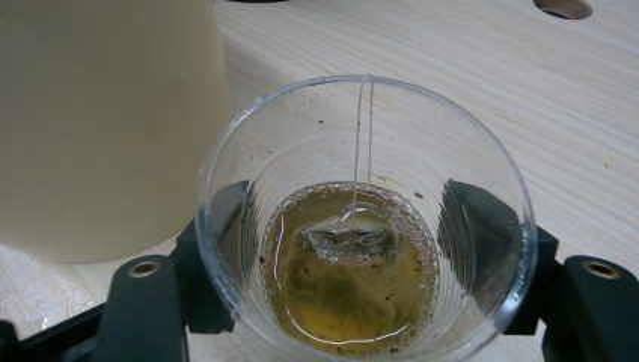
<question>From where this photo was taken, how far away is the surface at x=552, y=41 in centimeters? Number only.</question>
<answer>26.4</answer>
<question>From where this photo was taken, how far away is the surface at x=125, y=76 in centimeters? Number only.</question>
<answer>10.0</answer>
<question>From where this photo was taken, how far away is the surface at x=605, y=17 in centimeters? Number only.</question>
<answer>28.6</answer>
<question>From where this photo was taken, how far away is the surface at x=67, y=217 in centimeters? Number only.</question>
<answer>12.6</answer>
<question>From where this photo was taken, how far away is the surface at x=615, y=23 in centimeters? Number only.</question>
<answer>28.0</answer>
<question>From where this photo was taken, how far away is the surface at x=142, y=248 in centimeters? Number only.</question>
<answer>15.7</answer>
